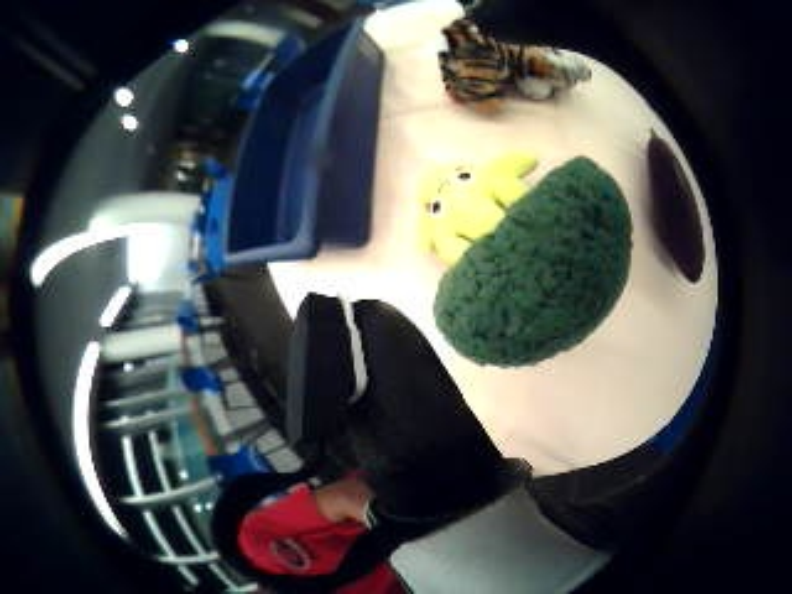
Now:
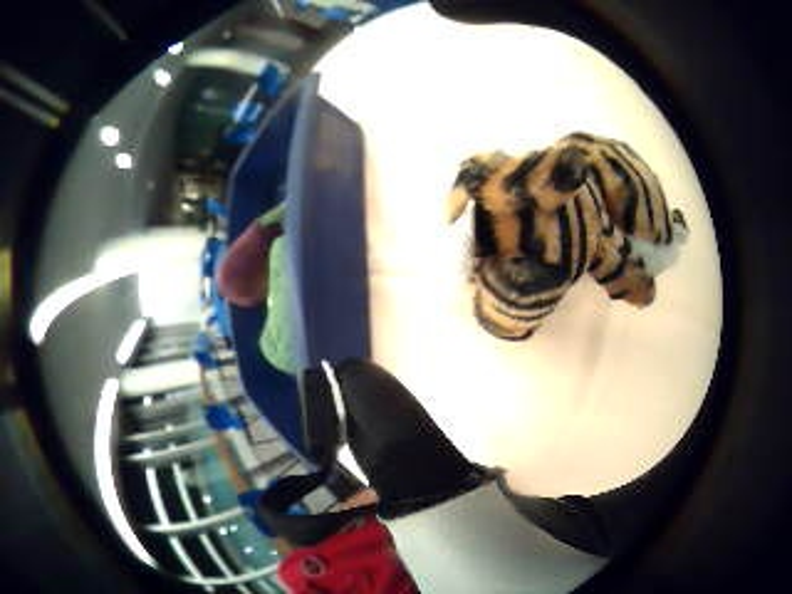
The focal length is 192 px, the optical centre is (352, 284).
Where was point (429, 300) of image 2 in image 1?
[430, 118]
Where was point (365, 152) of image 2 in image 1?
[382, 60]
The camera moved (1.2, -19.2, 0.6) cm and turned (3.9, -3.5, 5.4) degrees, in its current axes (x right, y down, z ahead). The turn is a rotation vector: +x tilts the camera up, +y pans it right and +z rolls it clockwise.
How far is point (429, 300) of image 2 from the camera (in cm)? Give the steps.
Same point in image 1: (430, 118)
Lens distortion: too large to triangulate
Estimated depth ~ 15.8 cm
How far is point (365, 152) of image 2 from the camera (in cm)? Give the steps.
Same point in image 1: (382, 60)
Lens distortion: too large to triangulate
Estimated depth ~ 19.8 cm
